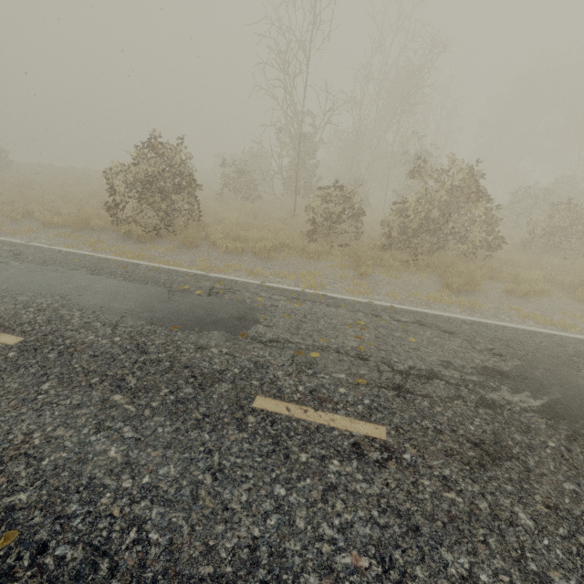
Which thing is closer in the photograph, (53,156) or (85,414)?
(85,414)

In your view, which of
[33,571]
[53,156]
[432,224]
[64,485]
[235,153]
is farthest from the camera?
[53,156]

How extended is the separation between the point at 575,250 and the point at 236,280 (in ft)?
44.1

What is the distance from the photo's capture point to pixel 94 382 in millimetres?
3494

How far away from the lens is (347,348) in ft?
15.0

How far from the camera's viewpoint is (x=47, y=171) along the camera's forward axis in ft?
81.5

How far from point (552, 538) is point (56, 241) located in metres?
12.1

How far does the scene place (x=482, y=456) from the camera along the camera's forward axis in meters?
2.98

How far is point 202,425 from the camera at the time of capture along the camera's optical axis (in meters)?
3.07

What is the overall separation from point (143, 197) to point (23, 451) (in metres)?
7.90

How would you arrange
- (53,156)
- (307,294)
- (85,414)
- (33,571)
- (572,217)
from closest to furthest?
1. (33,571)
2. (85,414)
3. (307,294)
4. (572,217)
5. (53,156)

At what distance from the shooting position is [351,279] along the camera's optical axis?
7.88m

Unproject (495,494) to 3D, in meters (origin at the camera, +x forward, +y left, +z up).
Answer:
(2.65, -1.85, -1.83)

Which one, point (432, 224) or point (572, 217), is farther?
point (572, 217)

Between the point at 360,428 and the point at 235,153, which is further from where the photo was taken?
the point at 235,153

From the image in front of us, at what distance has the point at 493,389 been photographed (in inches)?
156

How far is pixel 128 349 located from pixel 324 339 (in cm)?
289

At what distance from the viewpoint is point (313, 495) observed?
2527 mm

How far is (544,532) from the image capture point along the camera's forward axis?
239 cm

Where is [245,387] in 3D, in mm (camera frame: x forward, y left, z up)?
(3611, 581, -1179)

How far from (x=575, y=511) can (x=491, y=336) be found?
3247mm

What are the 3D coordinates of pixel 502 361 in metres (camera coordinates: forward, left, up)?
(4.60, -3.31, -1.10)
